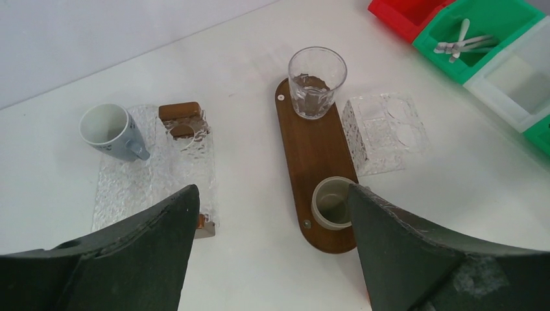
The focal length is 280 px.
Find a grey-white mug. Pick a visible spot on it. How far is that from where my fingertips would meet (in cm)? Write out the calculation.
Where the fingertips would meet: pixel (273, 189), depth ≈ 14.9 cm
Grey-white mug: pixel (109, 131), depth ≈ 40.5 cm
Ahead = object depth − fingertip depth = 40.5 − 14.9 = 25.6 cm
Right of the fingertips ≈ -24.2 cm
Down from the fingertips ≈ -5.5 cm
Total distance = √(ahead² + right² + down²) = √(25.6² + (-24.2)² + (-5.5)²) = 35.7 cm
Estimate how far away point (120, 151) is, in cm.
40.4
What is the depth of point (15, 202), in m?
0.436
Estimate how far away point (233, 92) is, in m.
0.518
